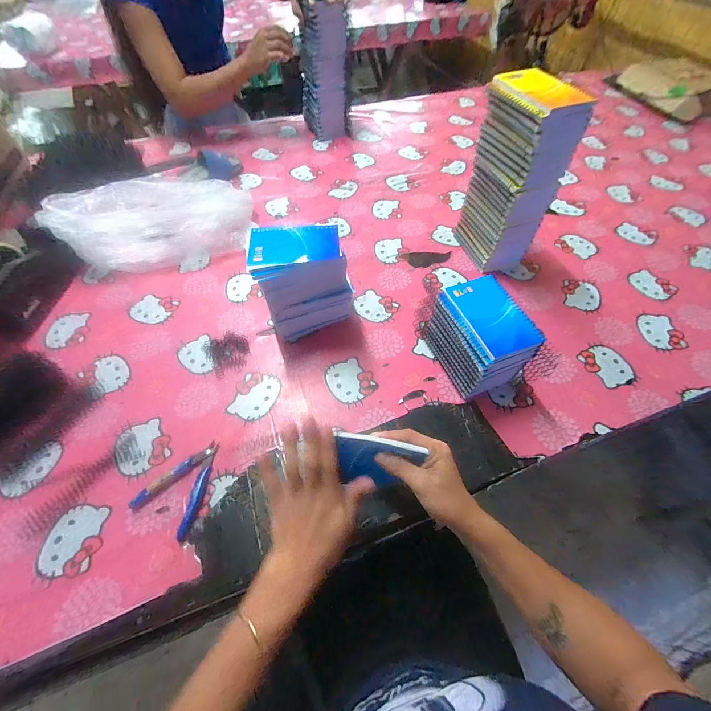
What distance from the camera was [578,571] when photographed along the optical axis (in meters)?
1.192

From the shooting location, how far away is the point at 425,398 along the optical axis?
0.521 meters

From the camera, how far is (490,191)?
1.952 ft

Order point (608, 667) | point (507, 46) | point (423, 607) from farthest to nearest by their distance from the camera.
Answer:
point (507, 46) > point (423, 607) > point (608, 667)

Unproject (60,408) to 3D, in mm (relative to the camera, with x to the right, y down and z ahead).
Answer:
(-469, 85, 519)

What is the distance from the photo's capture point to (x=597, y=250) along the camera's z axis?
725 mm

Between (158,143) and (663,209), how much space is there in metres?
1.419

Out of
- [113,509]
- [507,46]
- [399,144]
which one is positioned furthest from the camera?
[507,46]

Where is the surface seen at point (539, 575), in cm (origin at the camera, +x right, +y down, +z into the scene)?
(19.5, 23.4, 34.7)

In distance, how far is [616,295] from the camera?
0.647 metres

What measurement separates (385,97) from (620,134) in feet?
5.482

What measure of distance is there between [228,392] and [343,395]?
0.189m

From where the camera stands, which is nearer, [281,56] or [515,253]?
[515,253]

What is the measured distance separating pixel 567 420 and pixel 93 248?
3.002ft

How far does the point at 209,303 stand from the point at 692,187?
125.2 cm

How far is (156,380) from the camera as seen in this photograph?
544 mm

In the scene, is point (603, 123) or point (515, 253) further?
point (603, 123)

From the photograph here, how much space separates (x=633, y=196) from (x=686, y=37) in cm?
105.3

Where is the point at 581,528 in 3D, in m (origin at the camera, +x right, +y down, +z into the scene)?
(0.859, 0.657, 1.241)

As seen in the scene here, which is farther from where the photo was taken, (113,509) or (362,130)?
(362,130)

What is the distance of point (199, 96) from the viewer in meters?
0.903

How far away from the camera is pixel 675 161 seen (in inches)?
36.45

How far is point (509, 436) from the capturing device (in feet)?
1.596
